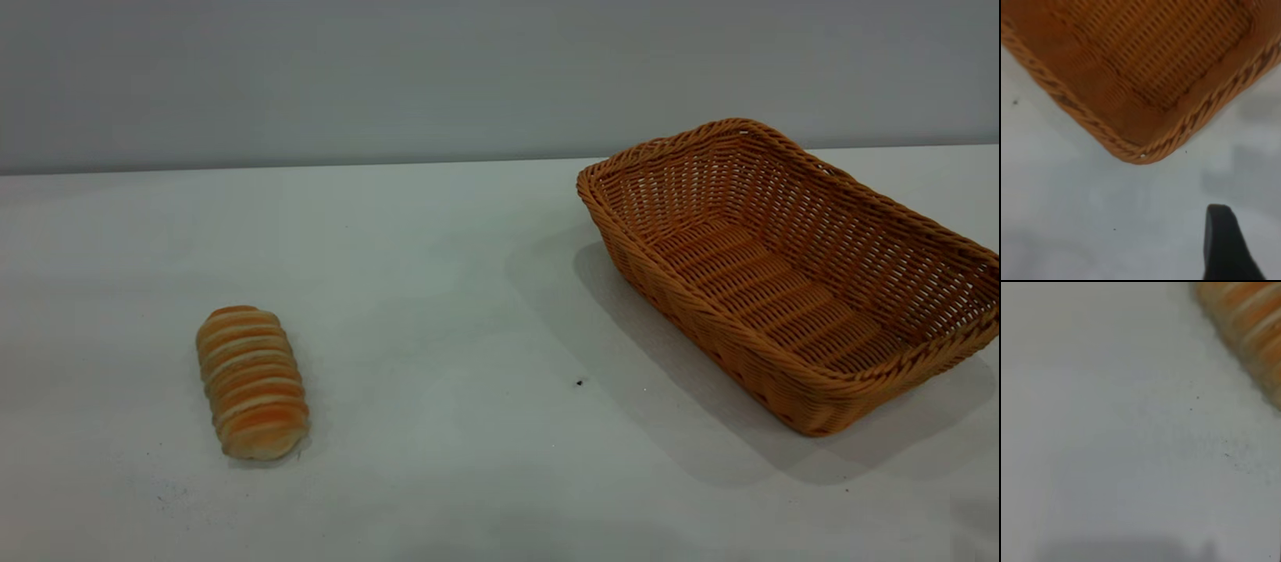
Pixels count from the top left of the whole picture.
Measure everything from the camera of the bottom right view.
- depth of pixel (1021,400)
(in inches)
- Around 16.1 in.
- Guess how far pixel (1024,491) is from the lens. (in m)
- 0.396 m from the camera.
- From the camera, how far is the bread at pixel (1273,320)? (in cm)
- I'd say 38.1 cm.
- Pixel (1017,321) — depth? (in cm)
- The depth is 42.3 cm.
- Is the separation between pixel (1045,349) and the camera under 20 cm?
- no
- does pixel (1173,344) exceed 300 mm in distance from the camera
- yes
